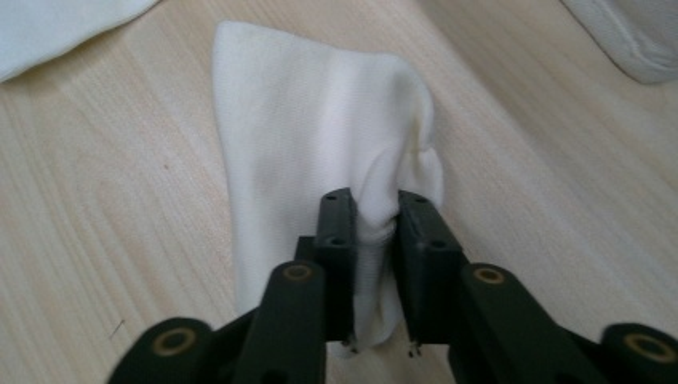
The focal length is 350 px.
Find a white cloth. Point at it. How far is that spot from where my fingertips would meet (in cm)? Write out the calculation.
Where the fingertips would meet: pixel (366, 212), depth ≈ 11.2 cm
White cloth: pixel (323, 108), depth ≈ 9.4 cm
Forward = object depth − fingertip depth = 9.4 − 11.2 = -1.8 cm
Right of the fingertips ≈ -1.3 cm
Down from the fingertips ≈ -2.9 cm
Distance = √(forward² + right² + down²) = √((-1.8)² + (-1.3)² + (-2.9)²) = 3.7 cm
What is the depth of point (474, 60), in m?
0.118
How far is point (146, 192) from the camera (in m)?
0.122
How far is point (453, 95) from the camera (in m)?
0.117
